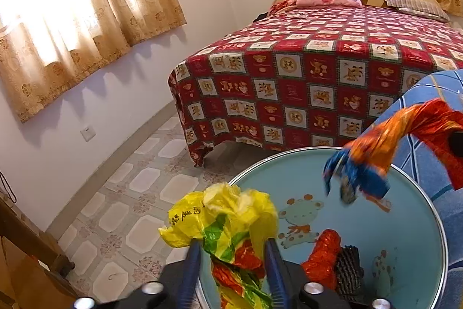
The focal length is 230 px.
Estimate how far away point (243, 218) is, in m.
0.11
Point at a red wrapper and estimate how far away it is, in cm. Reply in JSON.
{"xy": [320, 263], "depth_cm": 26.5}
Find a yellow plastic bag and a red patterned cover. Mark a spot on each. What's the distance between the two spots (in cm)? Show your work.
Yellow plastic bag: at (224, 216), depth: about 11.7 cm
Red patterned cover: at (301, 77), depth: about 63.5 cm
Difference in the image plane: about 41.9 cm
Depth difference = 63.5 - 11.7 = 51.8 cm
Straight-line distance = sqrt(difference in the image plane^2 + depth difference^2) = sqrt(41.9^2 + 51.8^2) = 66.6 cm
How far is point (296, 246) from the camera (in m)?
0.34
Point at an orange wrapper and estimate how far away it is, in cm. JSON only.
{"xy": [423, 116], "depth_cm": 11.3}
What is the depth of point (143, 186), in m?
1.29
